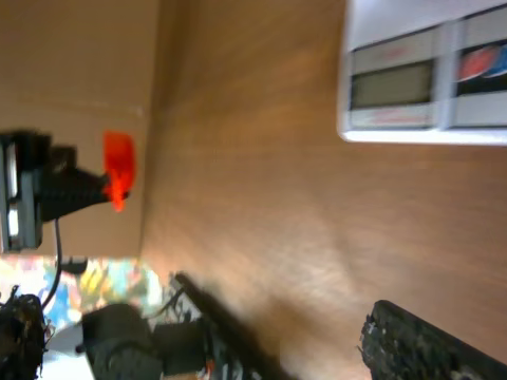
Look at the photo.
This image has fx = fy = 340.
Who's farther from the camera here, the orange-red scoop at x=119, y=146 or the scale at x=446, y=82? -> The orange-red scoop.
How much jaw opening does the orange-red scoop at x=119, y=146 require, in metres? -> 0.026 metres.
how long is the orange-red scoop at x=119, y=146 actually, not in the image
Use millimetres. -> 73 millimetres.
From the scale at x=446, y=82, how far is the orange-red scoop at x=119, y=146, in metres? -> 0.248 metres.
